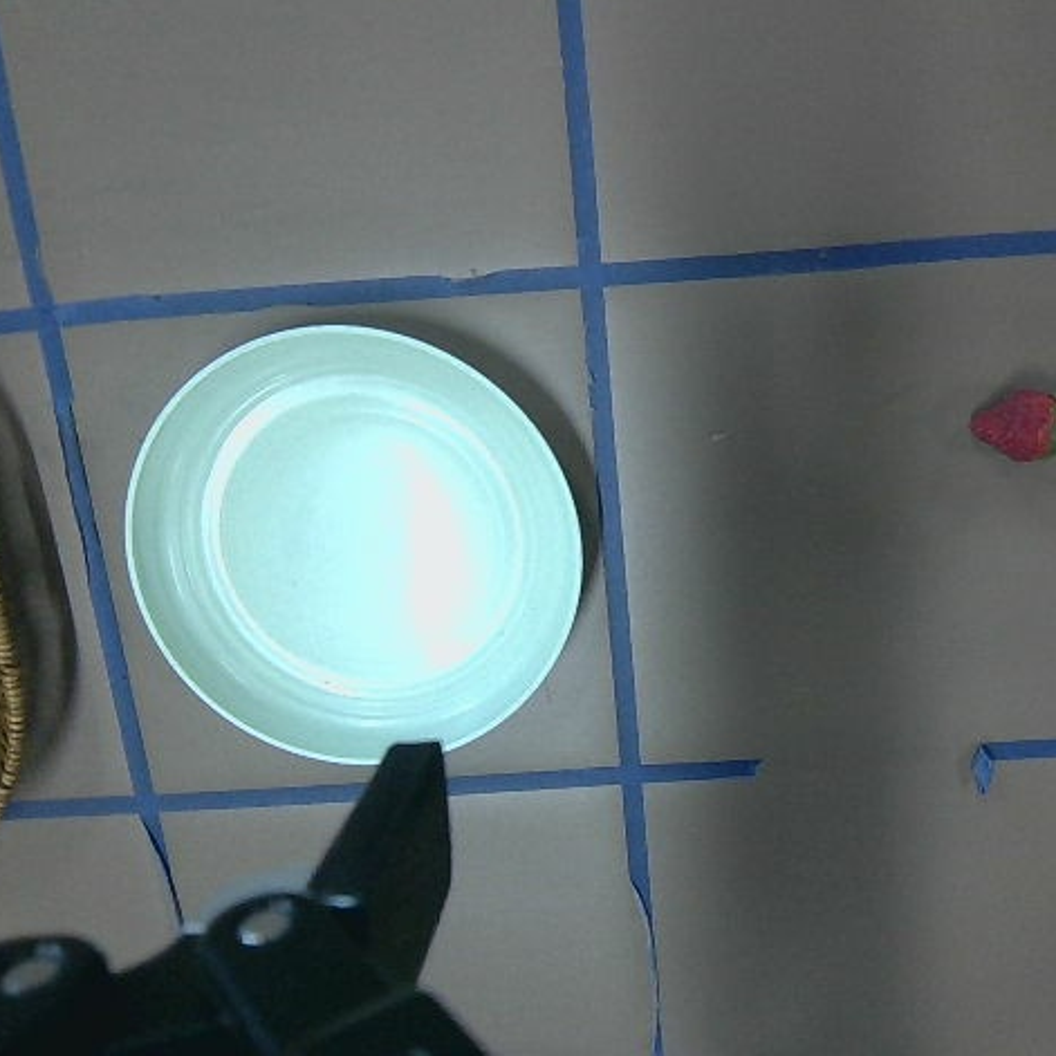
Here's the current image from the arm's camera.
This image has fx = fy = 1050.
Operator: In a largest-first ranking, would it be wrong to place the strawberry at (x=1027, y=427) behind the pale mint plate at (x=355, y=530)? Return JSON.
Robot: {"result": "no"}
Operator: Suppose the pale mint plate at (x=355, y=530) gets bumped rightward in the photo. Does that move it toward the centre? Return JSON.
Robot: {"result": "yes"}
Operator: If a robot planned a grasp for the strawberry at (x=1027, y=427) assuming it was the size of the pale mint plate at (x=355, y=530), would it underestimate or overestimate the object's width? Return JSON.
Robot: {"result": "overestimate"}
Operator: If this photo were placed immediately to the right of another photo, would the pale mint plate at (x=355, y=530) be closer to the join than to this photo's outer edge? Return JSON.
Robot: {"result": "yes"}
